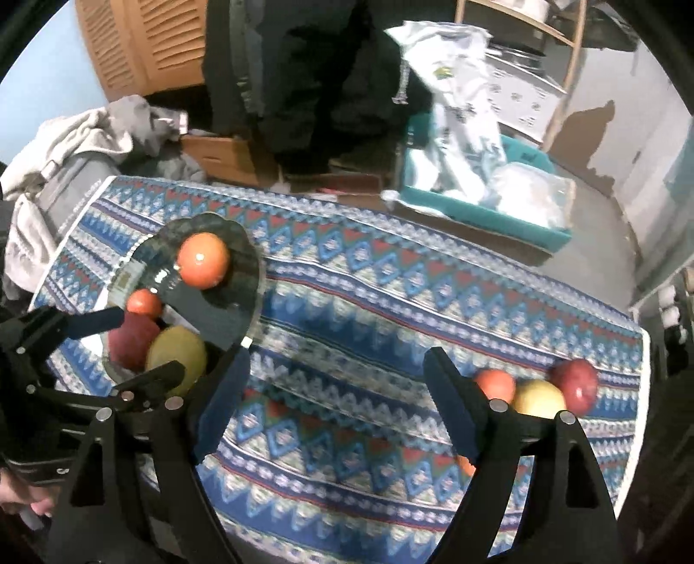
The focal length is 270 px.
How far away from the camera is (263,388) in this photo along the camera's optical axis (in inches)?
9.18

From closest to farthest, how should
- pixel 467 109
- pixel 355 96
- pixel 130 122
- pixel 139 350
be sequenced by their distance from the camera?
pixel 139 350 → pixel 467 109 → pixel 355 96 → pixel 130 122

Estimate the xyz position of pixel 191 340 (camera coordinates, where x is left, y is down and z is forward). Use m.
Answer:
(0.144, 0.060, 0.234)

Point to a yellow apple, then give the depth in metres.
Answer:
(538, 397), 0.193 metres

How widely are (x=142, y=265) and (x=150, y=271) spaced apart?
0.64 inches

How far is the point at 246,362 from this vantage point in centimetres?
10.9

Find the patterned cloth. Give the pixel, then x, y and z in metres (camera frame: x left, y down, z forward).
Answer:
(368, 312), at (-0.034, 0.033, 0.276)

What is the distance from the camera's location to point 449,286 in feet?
0.960

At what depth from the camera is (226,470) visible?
0.188 m

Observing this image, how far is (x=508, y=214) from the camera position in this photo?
37.0 centimetres

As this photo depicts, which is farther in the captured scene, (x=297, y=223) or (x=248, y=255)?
(x=297, y=223)

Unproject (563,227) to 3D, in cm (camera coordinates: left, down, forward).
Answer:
(-41.0, -9.5, 34.5)

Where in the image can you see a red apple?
(574, 384)

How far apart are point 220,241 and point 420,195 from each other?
0.303 metres

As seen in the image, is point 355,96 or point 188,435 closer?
point 188,435

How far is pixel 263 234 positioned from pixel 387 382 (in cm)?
23.5

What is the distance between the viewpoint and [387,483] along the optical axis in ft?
0.661

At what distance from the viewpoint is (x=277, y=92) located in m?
0.393

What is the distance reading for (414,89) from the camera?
37.2 centimetres

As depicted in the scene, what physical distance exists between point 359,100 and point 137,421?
22.93 inches
